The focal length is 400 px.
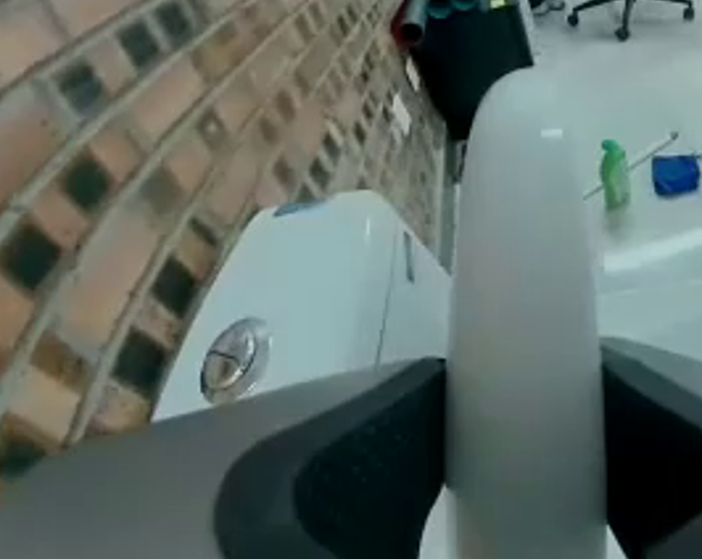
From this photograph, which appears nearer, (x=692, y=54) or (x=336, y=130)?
(x=336, y=130)

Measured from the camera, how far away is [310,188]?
0.62 meters

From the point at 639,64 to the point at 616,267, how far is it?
1052 millimetres

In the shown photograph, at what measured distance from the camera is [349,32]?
0.81m

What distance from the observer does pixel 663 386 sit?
0.235 ft

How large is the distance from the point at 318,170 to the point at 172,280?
0.32m

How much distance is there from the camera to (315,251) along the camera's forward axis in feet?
1.19

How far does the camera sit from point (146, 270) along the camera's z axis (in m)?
0.38

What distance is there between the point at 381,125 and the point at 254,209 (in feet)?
1.65

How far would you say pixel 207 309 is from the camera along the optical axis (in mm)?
395

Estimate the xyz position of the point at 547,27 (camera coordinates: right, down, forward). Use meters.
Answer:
(1.027, -1.380, 1.712)

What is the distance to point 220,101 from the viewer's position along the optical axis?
47.1cm

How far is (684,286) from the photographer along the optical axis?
1.186ft

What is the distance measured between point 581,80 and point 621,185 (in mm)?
758

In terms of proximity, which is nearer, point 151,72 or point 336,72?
point 151,72

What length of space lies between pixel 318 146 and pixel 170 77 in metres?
0.29

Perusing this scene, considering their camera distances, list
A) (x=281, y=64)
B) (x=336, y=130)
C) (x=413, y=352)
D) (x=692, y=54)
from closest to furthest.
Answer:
(x=413, y=352) → (x=281, y=64) → (x=336, y=130) → (x=692, y=54)

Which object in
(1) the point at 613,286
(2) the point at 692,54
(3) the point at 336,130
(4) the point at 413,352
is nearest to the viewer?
(4) the point at 413,352

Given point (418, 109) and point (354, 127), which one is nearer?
point (354, 127)

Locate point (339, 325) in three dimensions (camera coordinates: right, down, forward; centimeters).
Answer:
(-0.9, 3.3, 30.2)

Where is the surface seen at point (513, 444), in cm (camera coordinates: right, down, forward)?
(3.7, 4.3, 9.6)

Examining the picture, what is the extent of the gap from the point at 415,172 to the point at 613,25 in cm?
151.9

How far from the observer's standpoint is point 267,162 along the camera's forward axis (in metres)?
0.54
